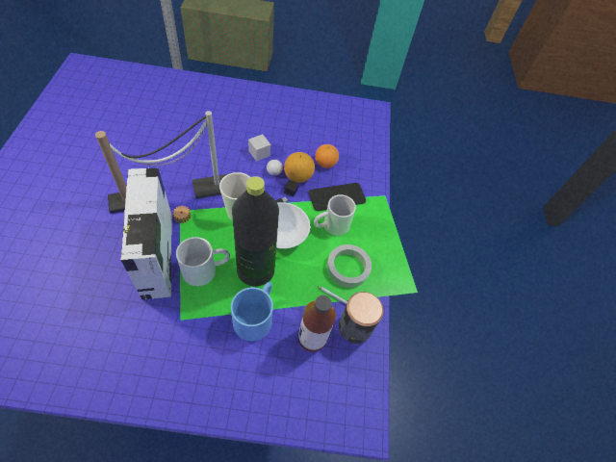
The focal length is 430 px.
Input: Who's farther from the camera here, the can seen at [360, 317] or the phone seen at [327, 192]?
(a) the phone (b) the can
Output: (a)
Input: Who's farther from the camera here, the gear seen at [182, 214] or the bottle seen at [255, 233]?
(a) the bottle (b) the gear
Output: (b)
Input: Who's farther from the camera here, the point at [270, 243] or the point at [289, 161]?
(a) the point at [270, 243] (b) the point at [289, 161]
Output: (b)
